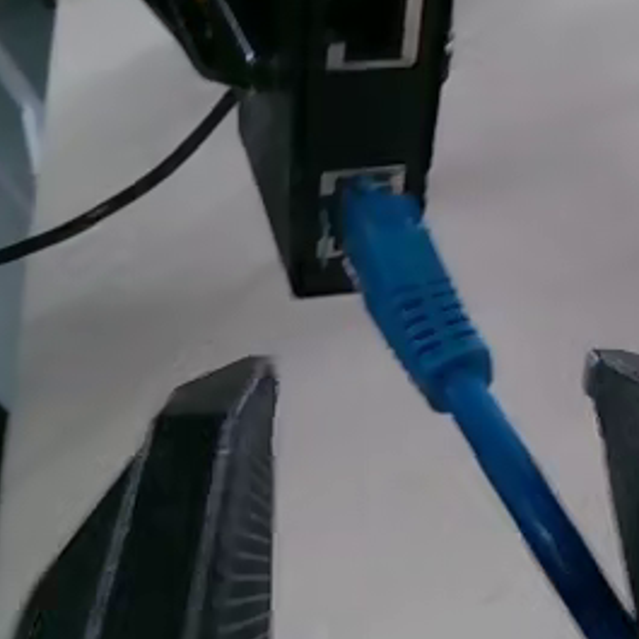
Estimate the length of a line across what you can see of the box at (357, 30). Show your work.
Physical size ~ 2.3 cm
Opposite edges: (264, 34), (450, 27)
Apparent size = sqrt((450 - 264)**2 + (34 - 27)**2) = 186 px
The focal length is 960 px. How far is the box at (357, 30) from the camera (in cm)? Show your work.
Distance = focal length * physical size / apparent size = 960 * 2.3 / 186 = 11.9 cm
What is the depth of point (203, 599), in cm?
6.3
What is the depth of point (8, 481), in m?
0.287
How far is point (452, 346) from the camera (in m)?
0.113
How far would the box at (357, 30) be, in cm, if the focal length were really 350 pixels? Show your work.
Distance = focal length * physical size / apparent size = 350 * 2.3 / 186 = 4.3 cm
